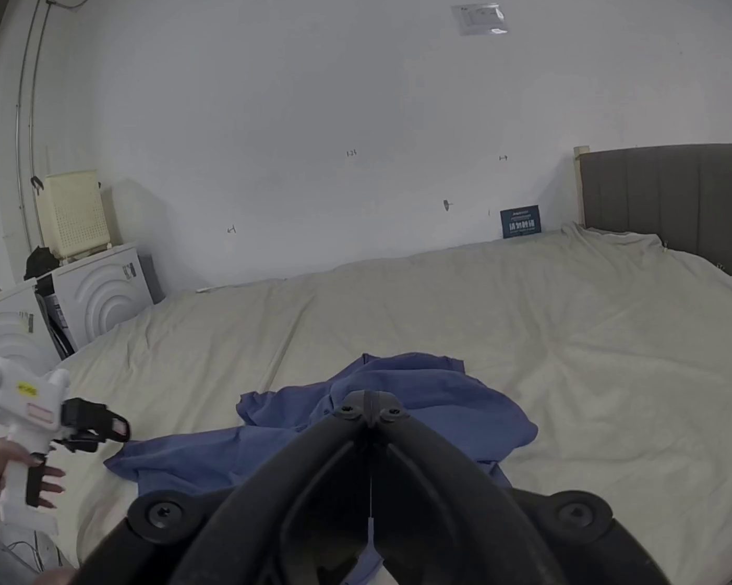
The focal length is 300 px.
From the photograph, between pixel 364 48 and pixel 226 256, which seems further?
pixel 226 256

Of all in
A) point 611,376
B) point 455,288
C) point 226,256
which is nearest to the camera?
point 611,376

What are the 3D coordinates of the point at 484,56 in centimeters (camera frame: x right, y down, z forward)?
(48.7, -94.9, 88.3)

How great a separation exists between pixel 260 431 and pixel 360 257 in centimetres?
96.3

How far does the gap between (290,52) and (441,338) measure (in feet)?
4.239

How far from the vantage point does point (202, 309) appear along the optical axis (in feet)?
3.267

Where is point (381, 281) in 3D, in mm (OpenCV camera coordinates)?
(48, -34, 910)

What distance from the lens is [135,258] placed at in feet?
4.161

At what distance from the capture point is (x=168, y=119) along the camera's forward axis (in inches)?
44.70

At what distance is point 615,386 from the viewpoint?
28.9 cm

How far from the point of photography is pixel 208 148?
1.171 meters

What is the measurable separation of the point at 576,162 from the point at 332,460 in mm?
1351

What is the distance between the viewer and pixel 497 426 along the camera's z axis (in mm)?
291

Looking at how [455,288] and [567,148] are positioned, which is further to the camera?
[567,148]

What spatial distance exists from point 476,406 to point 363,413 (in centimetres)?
27.9

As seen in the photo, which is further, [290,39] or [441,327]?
[290,39]

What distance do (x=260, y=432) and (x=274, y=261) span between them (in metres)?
1.051

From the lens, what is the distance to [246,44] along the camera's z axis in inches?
38.21

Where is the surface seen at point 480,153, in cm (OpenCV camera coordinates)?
(45.9, -54.8, 103.8)

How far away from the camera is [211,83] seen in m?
1.053

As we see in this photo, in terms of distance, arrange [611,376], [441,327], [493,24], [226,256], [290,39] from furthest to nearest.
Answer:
1. [226,256]
2. [290,39]
3. [493,24]
4. [441,327]
5. [611,376]

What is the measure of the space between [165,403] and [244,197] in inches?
40.06

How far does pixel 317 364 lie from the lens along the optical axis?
53.0cm
